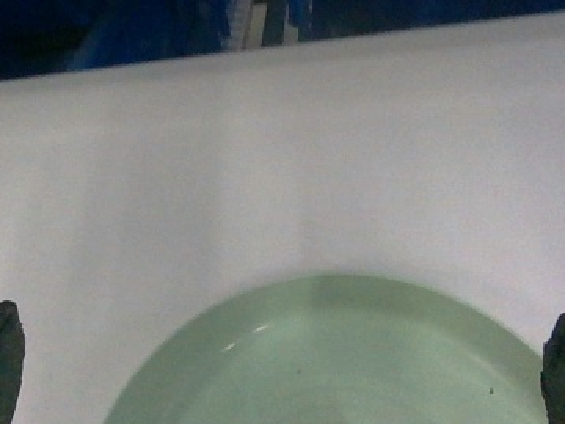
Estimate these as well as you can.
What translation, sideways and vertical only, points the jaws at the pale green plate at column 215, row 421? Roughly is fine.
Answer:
left by 0.01 m, then down by 0.14 m
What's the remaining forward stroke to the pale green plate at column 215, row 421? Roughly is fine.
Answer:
0.09 m
